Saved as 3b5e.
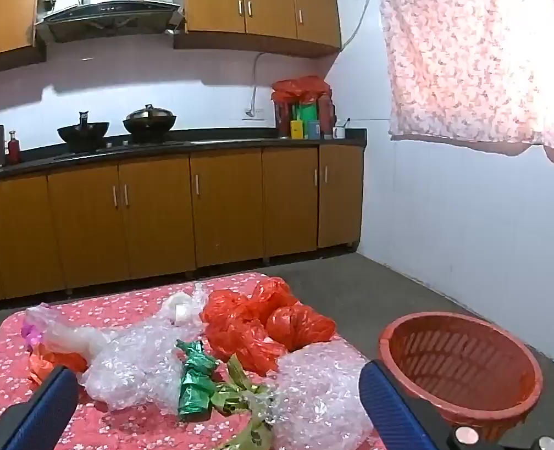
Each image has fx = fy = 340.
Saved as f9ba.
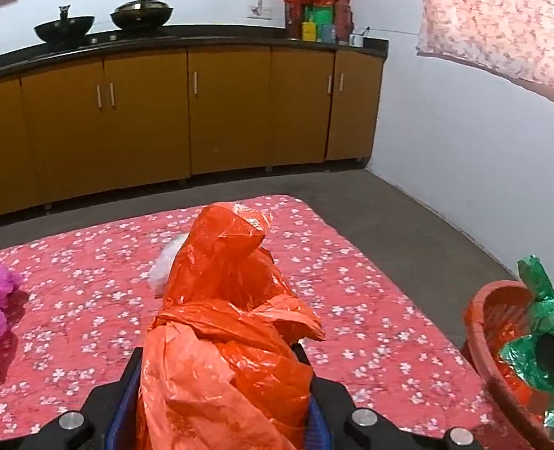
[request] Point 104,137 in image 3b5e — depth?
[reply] About 192 centimeters from the camera.
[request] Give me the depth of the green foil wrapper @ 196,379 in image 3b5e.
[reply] It's roughly 33 centimeters from the lens.
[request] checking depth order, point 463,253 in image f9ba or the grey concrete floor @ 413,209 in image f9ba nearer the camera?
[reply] Point 463,253 in image f9ba is the nearer one.
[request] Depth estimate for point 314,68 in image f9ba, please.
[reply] Around 166 centimeters.
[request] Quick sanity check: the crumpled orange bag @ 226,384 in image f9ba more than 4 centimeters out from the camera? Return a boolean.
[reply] true
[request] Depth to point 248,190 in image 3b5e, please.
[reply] Estimated at 190 centimeters.
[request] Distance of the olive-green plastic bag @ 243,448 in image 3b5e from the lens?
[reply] It's roughly 21 centimeters from the lens.
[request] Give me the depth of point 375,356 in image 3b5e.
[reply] Somewhere near 121 centimeters.
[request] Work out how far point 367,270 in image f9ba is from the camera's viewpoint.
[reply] Approximately 38 centimeters.
